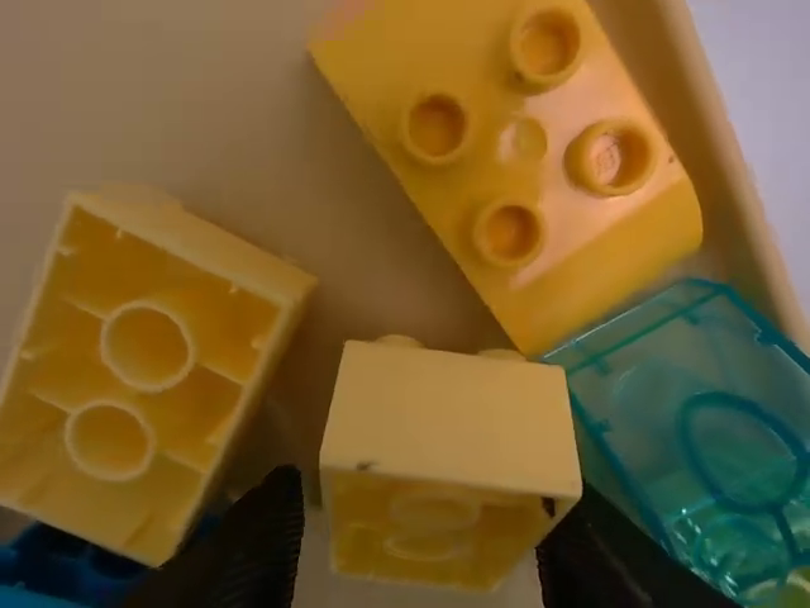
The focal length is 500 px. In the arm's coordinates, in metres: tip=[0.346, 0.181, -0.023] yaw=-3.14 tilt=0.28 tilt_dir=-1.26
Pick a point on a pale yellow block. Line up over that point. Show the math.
Pale yellow block: at (449, 424)
Where the gripper would land: (418, 488)
Error right in the image: about 0.006 m
Error up in the image: about 0.024 m
Image right, in the arm's axes = (cos(yaw), sin(yaw)) = (cos(-3.14), sin(-3.14)) = (-1.000, -0.002)
Image up, in the arm's axes = (-sin(yaw), cos(yaw)) = (0.002, -1.000)
Move = error right * image right + error up * image up = 0.006 * (-1.000, -0.002) + 0.024 * (0.002, -1.000) = (-0.006, -0.024) m
Target = tip + move = (0.346, 0.181) + (-0.006, -0.024) = (0.340, 0.157) m
Distance to move = sqrt((-0.006)^2 + (-0.024)^2) = 0.025 m
Lined up before the move (within 0.02 m)? 0.025 >= 0.02, so no
